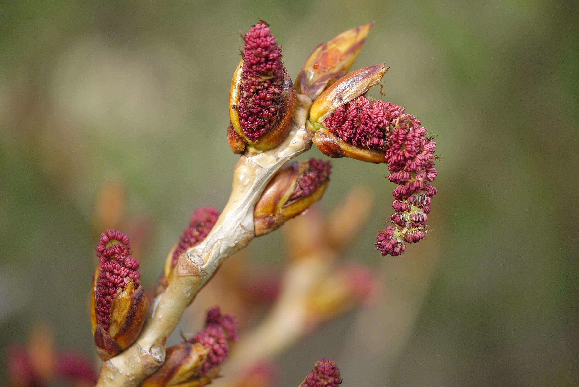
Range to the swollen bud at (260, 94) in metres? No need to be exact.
0.13 metres
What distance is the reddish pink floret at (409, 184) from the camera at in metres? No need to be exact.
0.13 metres
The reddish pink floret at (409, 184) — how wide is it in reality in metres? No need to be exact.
0.01 metres
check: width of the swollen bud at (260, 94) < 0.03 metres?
yes
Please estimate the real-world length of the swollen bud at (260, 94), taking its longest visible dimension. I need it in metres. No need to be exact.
0.03 metres
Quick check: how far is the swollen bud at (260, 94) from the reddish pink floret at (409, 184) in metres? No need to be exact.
0.04 metres
